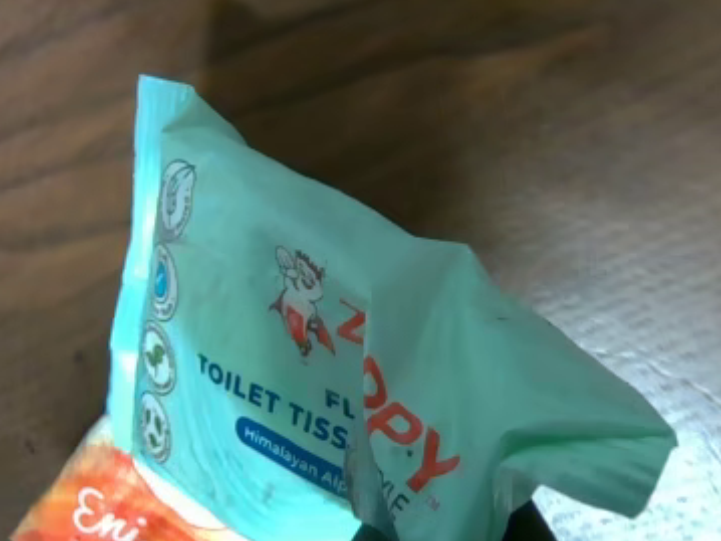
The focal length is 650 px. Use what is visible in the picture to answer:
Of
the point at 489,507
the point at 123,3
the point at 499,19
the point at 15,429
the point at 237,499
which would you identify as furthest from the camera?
the point at 15,429

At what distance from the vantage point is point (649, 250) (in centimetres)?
14.0

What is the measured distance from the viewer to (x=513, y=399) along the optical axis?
0.074m

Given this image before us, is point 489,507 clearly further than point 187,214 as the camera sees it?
No

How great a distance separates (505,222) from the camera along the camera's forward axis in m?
0.147

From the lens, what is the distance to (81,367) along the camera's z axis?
0.191m

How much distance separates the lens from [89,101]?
0.554 ft

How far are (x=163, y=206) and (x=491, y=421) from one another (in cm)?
8.0

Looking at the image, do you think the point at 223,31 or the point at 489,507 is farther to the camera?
the point at 223,31

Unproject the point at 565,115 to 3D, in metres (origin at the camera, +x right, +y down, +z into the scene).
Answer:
(0.044, -0.033, 0.138)

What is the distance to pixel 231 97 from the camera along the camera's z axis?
0.521 feet

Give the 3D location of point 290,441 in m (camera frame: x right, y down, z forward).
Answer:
(-0.011, 0.027, 0.104)

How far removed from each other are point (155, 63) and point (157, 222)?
0.053 m

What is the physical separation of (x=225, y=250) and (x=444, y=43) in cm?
6.6

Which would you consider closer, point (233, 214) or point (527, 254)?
point (233, 214)

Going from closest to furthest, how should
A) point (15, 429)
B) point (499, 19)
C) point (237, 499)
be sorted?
1. point (237, 499)
2. point (499, 19)
3. point (15, 429)

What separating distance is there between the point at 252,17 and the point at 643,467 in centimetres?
12.6

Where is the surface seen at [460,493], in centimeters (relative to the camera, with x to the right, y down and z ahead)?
(1.1, 2.5, 7.2)

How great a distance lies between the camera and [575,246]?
144mm

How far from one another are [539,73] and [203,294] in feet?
0.270

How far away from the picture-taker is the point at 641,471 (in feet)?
0.242

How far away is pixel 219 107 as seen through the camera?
0.160m
